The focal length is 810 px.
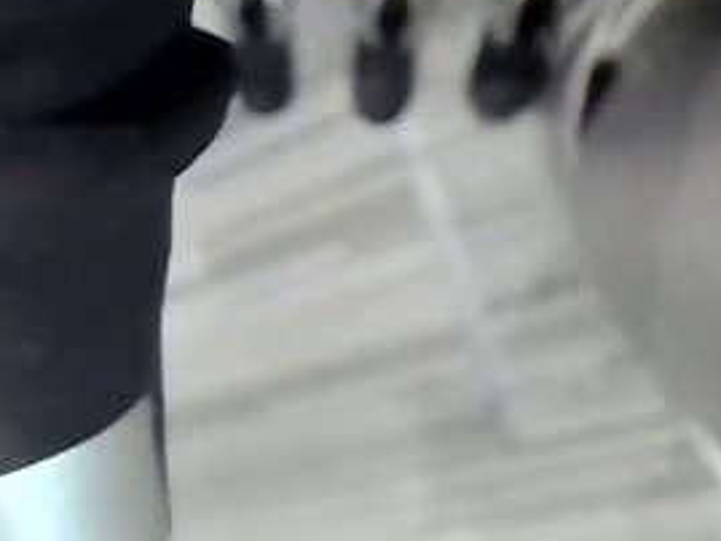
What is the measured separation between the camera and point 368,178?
0.714m

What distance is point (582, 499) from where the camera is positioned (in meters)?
0.684

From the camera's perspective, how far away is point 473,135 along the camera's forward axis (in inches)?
26.34

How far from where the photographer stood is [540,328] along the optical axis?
673 mm

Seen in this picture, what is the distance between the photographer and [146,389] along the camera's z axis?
82 mm

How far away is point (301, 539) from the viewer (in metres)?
0.812

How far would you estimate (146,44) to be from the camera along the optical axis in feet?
0.211

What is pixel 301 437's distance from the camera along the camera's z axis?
2.593ft

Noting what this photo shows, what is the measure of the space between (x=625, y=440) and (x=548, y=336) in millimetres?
104

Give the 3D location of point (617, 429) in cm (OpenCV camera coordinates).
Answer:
(20.9, 13.0, 66.1)

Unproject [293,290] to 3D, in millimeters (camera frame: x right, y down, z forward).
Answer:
(-63, 19, 765)

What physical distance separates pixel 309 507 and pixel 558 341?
0.304 m

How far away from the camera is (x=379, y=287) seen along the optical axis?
2.385 feet

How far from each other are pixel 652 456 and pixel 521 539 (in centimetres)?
14.1

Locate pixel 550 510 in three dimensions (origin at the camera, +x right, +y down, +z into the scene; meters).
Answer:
(0.162, 0.205, 0.697)
